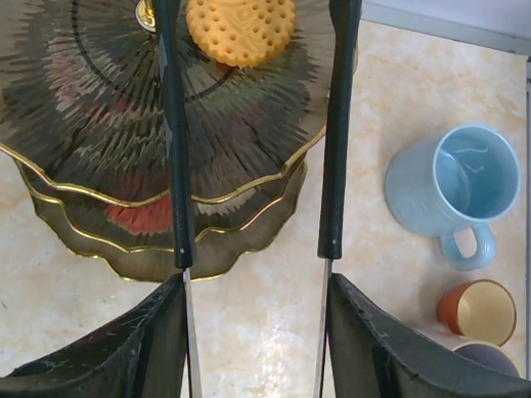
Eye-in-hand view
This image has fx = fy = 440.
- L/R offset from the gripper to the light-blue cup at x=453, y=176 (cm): 19.5 right
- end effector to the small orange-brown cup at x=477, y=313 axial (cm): 11.8
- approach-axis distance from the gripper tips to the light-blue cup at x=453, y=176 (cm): 25.1
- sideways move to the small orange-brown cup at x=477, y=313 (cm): 19.7 right
